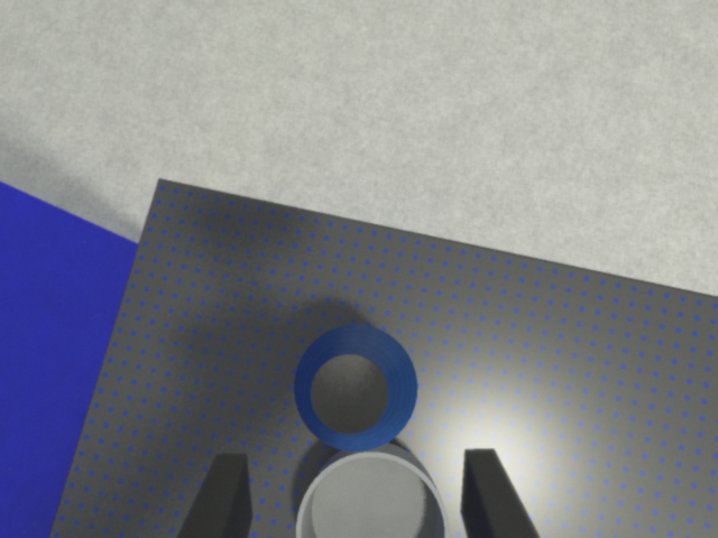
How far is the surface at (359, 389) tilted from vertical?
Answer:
90 degrees.
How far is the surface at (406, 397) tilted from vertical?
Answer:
30 degrees.
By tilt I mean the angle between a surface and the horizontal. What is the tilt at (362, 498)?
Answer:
0 degrees.
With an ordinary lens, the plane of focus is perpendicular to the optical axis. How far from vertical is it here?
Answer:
80 degrees.
